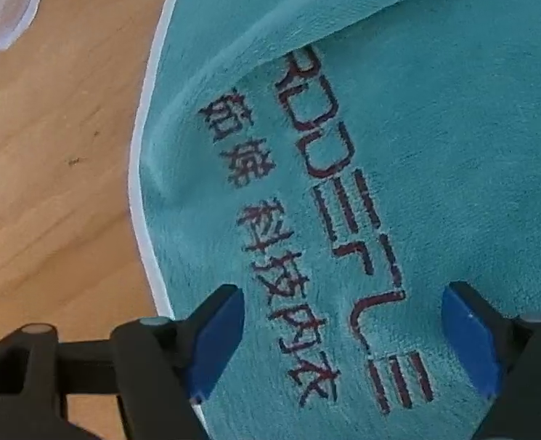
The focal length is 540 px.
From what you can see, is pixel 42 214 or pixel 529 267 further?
pixel 42 214

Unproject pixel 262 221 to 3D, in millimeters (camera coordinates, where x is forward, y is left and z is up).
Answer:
(187, 3, -1)

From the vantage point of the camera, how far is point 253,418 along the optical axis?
0.608 feet

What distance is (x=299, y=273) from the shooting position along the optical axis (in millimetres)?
180

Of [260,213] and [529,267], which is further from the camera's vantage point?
[260,213]

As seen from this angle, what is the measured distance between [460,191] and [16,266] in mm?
209

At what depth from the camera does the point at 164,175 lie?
204mm

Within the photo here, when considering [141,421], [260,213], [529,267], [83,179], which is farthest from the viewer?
[83,179]

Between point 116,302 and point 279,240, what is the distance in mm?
82

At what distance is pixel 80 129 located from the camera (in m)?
0.237

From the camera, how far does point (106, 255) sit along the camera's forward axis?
224 millimetres

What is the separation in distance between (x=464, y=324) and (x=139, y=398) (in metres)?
0.077

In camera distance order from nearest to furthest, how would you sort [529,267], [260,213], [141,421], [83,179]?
[141,421] < [529,267] < [260,213] < [83,179]

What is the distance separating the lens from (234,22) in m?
0.196

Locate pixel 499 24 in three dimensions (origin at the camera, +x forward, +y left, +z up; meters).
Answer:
(0.157, -0.074, 0.063)

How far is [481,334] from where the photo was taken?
0.104 meters

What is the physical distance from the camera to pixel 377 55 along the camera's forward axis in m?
0.173

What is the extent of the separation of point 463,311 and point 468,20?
0.099 meters

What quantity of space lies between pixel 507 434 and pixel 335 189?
122 mm

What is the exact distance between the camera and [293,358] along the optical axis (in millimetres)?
180

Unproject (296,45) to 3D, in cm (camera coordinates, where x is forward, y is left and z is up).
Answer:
(18.5, -0.9, 6.1)

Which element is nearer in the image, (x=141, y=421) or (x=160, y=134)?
(x=141, y=421)

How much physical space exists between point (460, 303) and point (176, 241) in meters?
0.112
